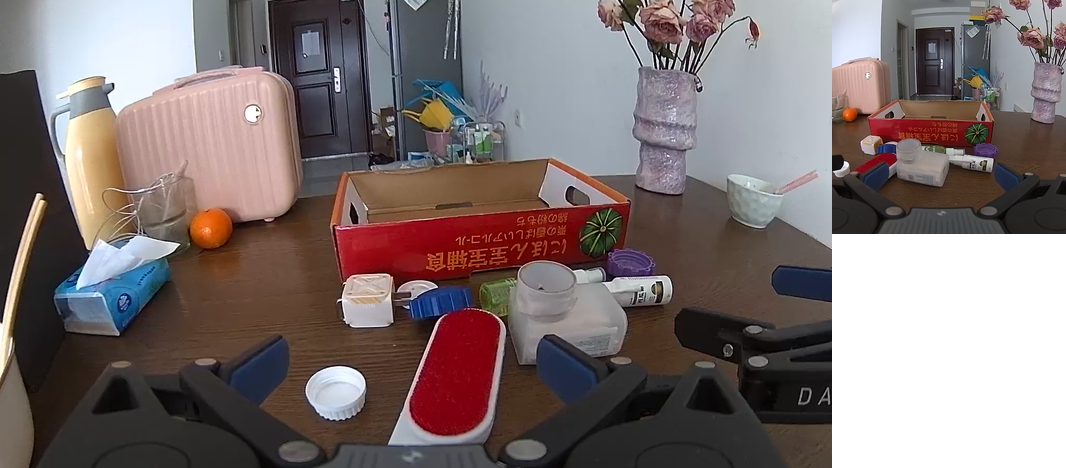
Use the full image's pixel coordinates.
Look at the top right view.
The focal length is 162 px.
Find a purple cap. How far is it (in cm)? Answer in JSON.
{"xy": [985, 150], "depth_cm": 34.9}
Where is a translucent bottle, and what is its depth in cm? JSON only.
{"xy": [922, 168], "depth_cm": 26.0}
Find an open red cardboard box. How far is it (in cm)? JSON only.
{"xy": [931, 131], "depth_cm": 39.6}
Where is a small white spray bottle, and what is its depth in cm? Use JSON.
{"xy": [974, 162], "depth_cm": 29.9}
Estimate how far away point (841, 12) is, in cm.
225.2
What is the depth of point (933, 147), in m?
0.338
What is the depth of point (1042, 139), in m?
0.433
